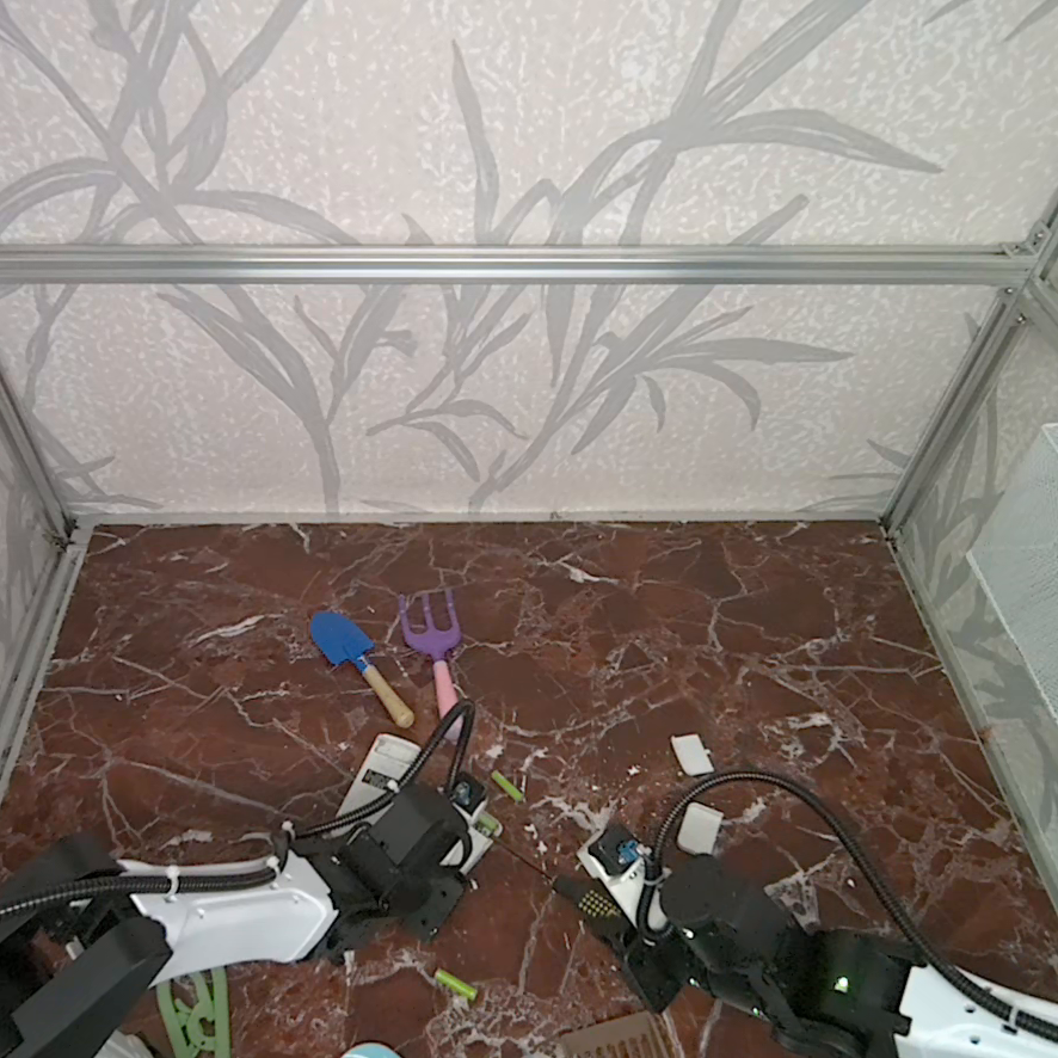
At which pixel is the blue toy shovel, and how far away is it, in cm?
(339, 639), 112.6 cm
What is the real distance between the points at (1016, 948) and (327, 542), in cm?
91.8
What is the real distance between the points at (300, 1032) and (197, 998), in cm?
10.3
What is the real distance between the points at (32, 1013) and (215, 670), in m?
0.66
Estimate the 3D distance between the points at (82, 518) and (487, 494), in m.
0.59
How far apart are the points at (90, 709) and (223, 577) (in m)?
0.25
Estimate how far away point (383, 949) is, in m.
0.87
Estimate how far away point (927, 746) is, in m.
1.02
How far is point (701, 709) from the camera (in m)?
1.05
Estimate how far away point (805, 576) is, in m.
1.19
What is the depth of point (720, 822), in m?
0.95
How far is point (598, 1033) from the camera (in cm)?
81.6
